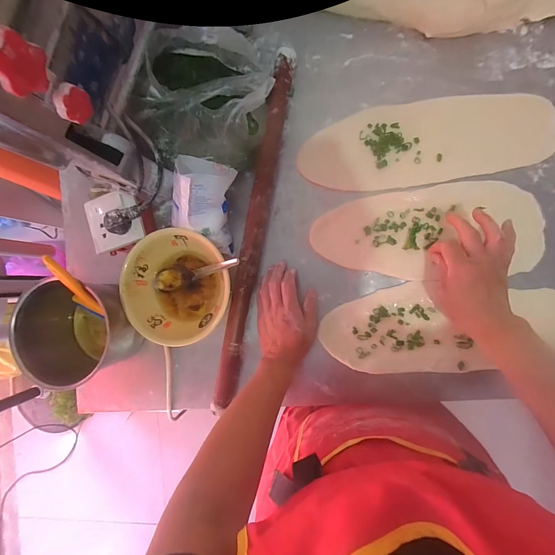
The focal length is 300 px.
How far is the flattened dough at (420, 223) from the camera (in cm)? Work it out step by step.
Opposite edges: (308, 239), (544, 224)
Actual span across the line of sight ≈ 34.2 cm
Span in the image = sqrt((544 - 308)^2 + (239 - 224)^2) = 236 px
Depth = focal length * actual span / span in the image = 300 * 34.2 / 236 = 43.5 cm
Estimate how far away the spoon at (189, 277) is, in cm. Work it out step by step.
Opposite edges: (154, 283), (239, 260)
Actual span across the line of sight ≈ 13.7 cm
Span in the image = sqrt((239 - 154)^2 + (283 - 260)^2) = 88 px
Depth = focal length * actual span / span in the image = 300 * 13.7 / 88 = 46.7 cm
